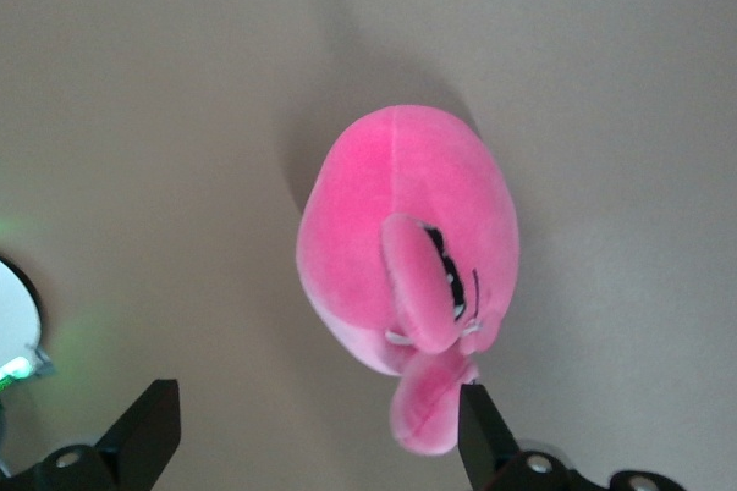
Laterally, the pink toy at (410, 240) lies away from the gripper tips by 0.036 metres right.
I can touch the ear at (417, 274) with my fingertips by moving 0.039 metres right, 0.042 metres up and 0.038 metres forward.
Measured in the wrist cam image, the pink toy's vertical distance from the end effector's aim line is 0.056 metres up.
